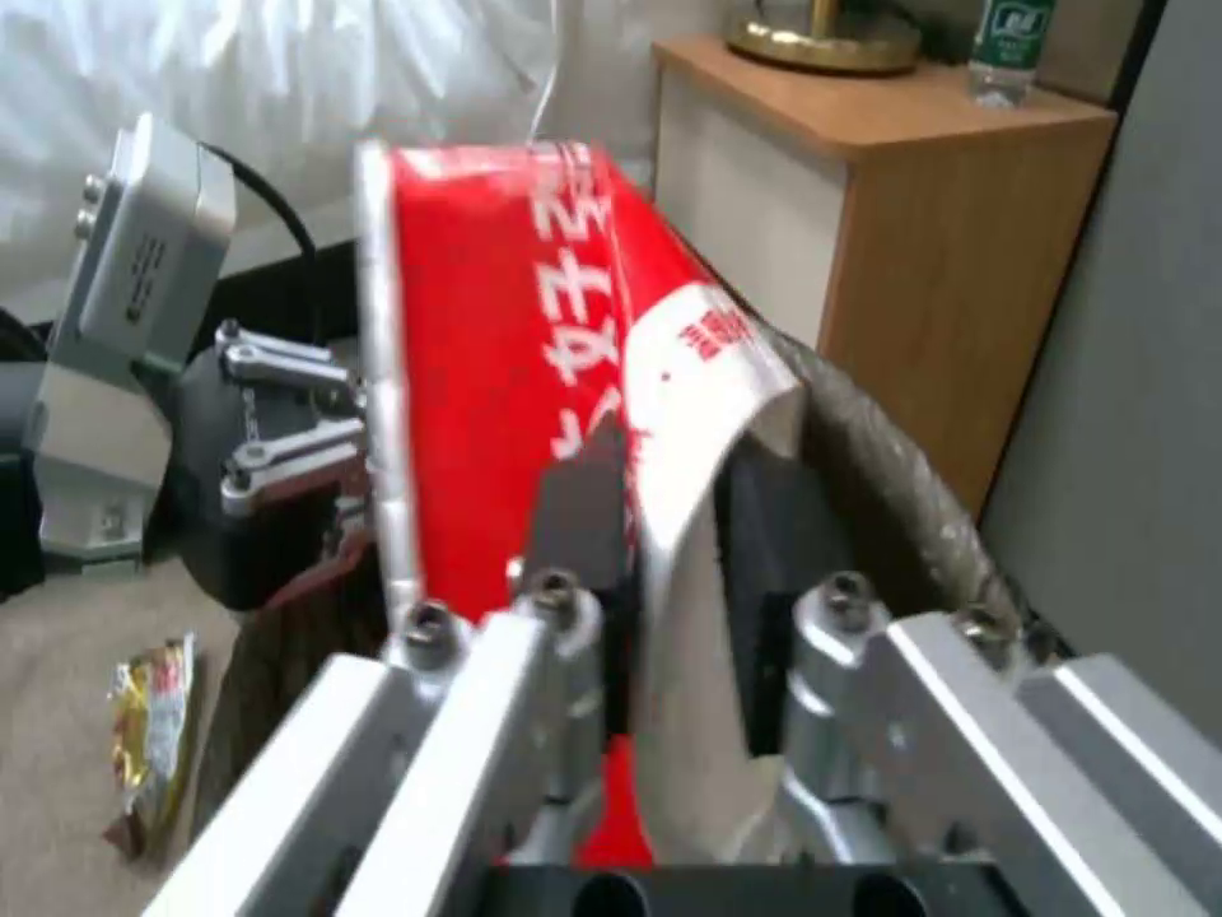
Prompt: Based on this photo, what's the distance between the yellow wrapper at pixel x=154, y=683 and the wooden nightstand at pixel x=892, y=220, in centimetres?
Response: roughly 83.5 centimetres

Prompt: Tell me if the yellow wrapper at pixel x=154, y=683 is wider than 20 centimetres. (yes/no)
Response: No.

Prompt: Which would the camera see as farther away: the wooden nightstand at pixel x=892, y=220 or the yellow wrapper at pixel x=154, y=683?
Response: The yellow wrapper is further away.

